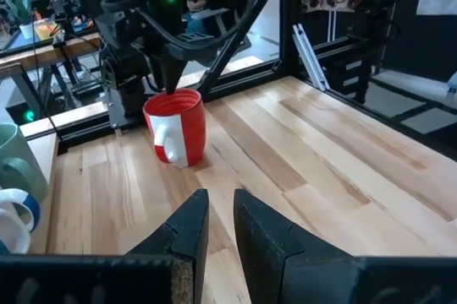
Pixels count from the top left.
Which direction, left or right, aligns the end effector with the teal mug at x=13, y=160?
(a) right
(b) left
b
How far is the red mug at x=169, y=117 laterally from where the fingertips are?
(a) 5 cm left
(b) 5 cm right
a
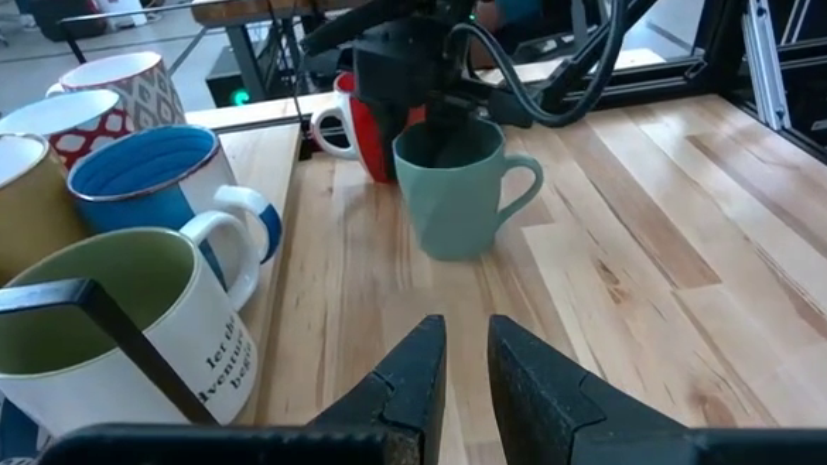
Which direction, left or right, aligns the end effector with the red mug at x=368, y=149?
(a) left
(b) right
a
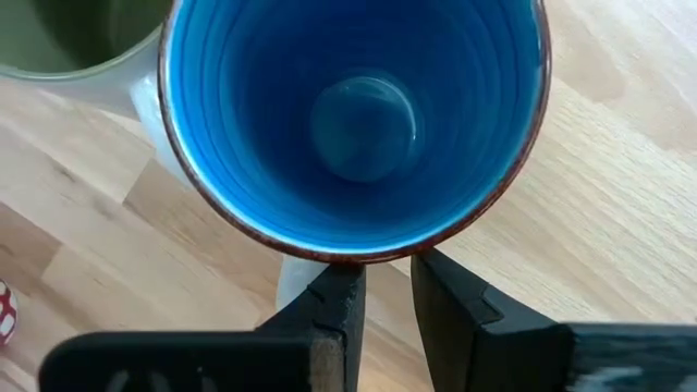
Which direction, left or right, aligns the end effector with the blue mug at x=354, y=107?
(a) right
(b) left
b
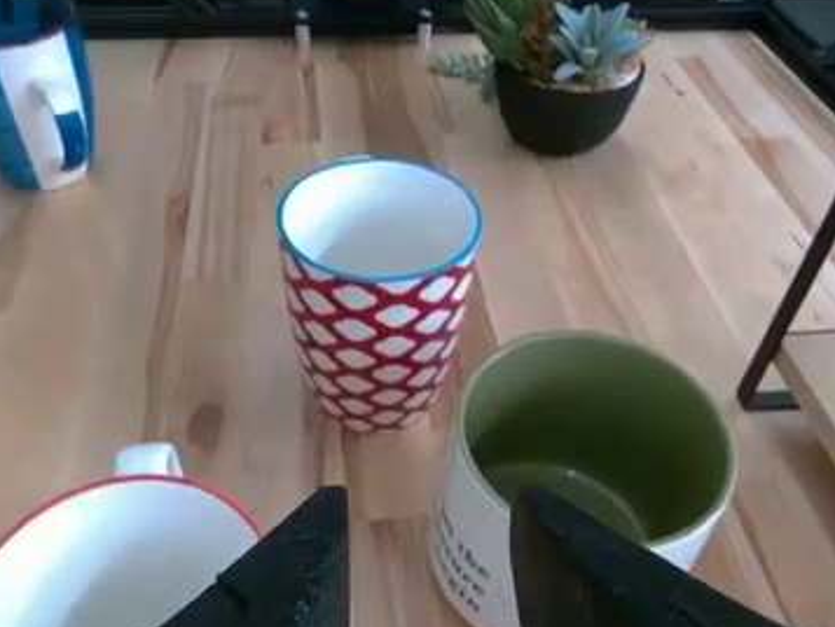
Which direction, left or right, aligns the end effector with the red-rimmed mug at x=104, y=562?
(a) left
(b) right
a
